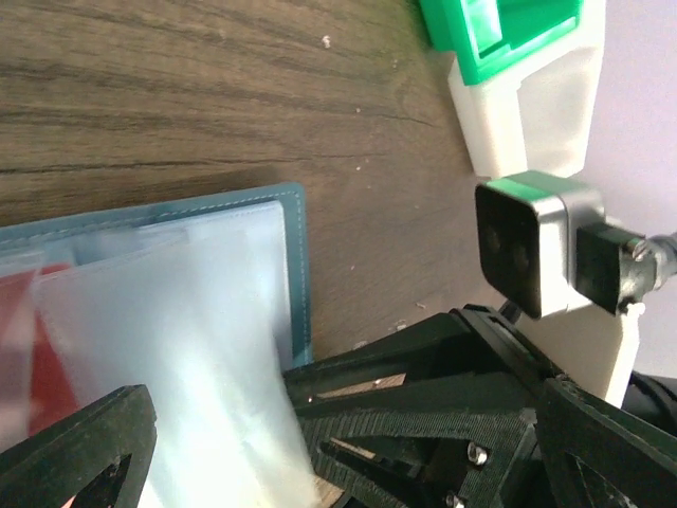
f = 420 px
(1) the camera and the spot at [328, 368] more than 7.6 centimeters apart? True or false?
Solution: True.
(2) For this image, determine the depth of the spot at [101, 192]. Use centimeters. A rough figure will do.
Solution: I'd say 11 centimeters.
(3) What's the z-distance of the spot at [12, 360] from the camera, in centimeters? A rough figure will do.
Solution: The camera is 9 centimeters from the spot at [12, 360].
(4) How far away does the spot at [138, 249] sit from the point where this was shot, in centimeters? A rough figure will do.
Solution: That's 11 centimeters.
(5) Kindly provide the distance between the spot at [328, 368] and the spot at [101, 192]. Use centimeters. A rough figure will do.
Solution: Just about 9 centimeters.
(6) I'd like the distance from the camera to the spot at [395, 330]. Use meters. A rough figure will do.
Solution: The camera is 0.26 meters from the spot at [395, 330].
